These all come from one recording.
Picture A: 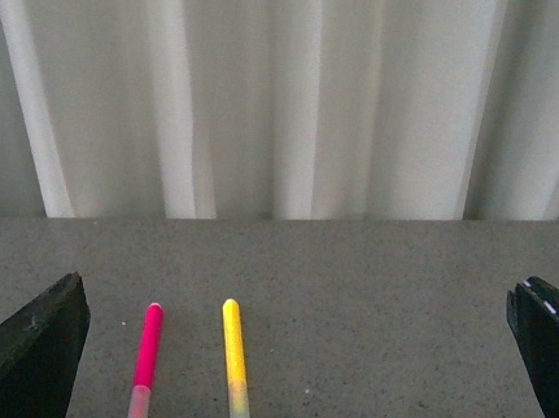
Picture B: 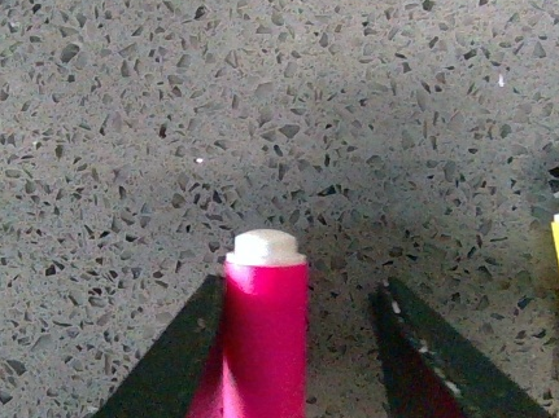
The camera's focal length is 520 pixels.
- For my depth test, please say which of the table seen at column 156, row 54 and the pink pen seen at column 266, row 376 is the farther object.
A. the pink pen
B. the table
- B.
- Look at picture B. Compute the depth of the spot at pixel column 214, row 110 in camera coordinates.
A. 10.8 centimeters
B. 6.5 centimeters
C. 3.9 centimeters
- A.
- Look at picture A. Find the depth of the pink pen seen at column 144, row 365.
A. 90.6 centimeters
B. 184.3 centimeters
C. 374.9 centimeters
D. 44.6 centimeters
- D.
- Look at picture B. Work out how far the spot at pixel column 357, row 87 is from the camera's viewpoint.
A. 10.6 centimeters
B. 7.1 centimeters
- A.
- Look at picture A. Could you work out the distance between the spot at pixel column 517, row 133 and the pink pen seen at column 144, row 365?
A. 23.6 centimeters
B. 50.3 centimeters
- B.
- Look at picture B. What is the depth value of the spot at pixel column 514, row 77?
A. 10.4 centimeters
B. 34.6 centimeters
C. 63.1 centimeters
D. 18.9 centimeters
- A.
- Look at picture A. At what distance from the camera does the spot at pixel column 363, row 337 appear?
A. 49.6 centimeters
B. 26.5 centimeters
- A.
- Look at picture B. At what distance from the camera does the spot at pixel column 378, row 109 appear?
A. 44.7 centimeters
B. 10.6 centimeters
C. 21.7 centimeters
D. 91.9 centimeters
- B.
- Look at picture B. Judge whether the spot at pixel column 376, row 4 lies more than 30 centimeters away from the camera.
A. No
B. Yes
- A.
